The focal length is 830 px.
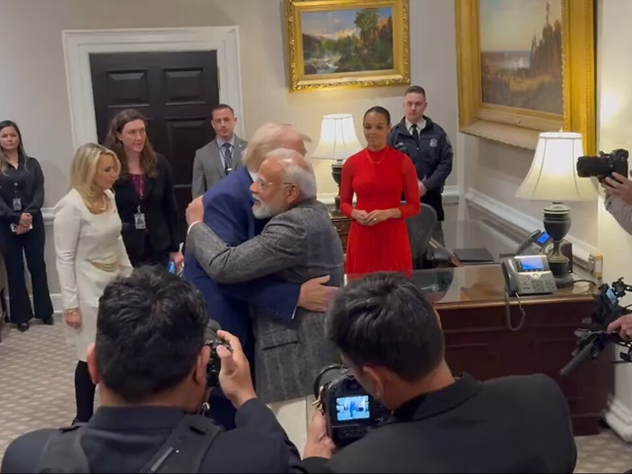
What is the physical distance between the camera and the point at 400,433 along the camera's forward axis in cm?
149

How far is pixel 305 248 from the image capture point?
2617 millimetres

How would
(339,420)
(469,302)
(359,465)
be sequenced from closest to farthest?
(359,465) < (339,420) < (469,302)

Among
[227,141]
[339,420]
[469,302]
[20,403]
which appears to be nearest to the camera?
[339,420]

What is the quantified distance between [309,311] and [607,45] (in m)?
2.11

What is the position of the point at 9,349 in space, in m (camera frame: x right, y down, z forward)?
(-2.18, 0.80, 5.92)

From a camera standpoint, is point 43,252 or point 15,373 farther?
point 43,252

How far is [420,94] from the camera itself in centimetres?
619

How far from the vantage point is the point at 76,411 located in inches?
180

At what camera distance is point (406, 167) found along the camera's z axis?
4914mm

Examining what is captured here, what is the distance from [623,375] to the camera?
13.0 ft

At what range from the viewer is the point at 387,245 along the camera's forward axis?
16.1 ft

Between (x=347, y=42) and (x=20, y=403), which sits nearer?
(x=20, y=403)

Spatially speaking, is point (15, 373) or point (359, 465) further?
point (15, 373)

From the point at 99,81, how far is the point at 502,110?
3.11 m

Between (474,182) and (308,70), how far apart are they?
1.61 metres

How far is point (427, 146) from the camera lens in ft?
20.5

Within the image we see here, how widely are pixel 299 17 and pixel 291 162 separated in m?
4.19

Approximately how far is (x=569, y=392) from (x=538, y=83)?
184cm

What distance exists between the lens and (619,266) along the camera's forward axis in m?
3.85

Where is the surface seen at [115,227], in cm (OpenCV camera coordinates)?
(-97, -5, 401)

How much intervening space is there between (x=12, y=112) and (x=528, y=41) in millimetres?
3986

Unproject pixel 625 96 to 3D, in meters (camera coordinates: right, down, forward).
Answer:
(1.37, -0.62, 3.68)
